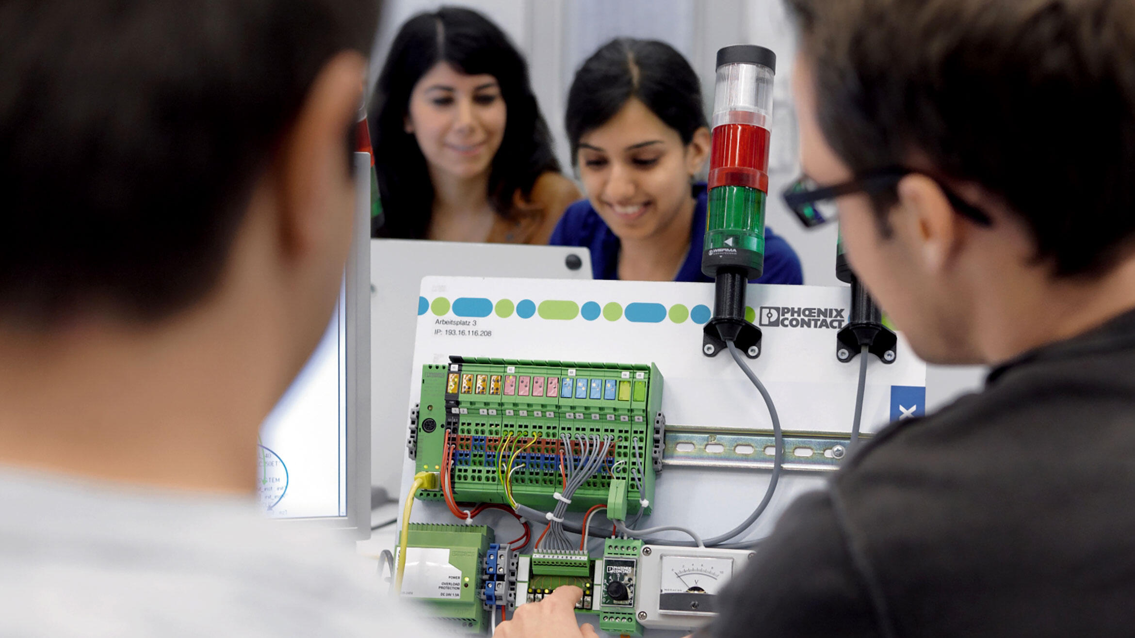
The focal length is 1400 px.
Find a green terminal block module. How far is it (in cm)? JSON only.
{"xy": [533, 429], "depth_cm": 120.9}
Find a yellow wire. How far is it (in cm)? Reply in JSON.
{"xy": [405, 521], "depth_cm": 118.4}
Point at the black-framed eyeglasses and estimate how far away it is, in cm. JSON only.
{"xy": [872, 182], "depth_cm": 77.7}
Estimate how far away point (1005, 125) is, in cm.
72.8
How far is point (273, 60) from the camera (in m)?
0.625
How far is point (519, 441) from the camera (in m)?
1.204
